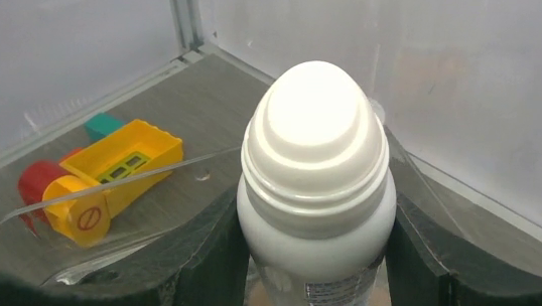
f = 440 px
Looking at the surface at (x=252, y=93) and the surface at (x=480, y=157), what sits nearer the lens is the surface at (x=480, y=157).
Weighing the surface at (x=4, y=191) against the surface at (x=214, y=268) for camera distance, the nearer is the surface at (x=214, y=268).
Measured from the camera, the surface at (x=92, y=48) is 593mm away.
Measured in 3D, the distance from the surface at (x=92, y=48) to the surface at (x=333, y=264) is 567mm.
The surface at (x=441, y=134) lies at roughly 457mm from the camera.
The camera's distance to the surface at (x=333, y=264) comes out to 108mm.
